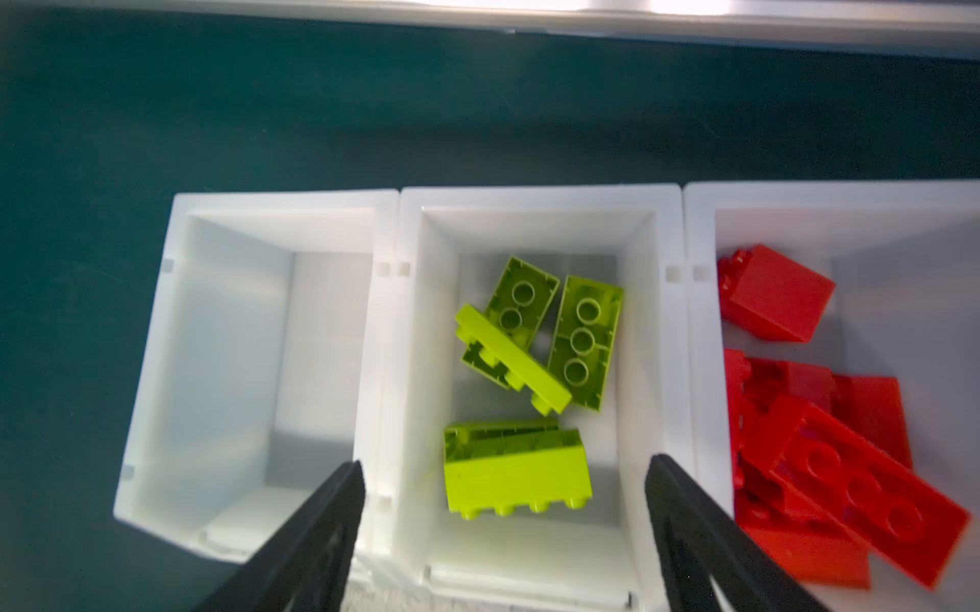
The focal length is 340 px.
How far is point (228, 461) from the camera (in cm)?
19.4
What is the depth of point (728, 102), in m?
0.22
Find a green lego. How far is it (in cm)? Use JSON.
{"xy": [583, 338], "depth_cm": 18.4}
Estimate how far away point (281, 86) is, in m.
0.27
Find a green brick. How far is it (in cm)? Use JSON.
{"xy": [505, 473], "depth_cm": 15.4}
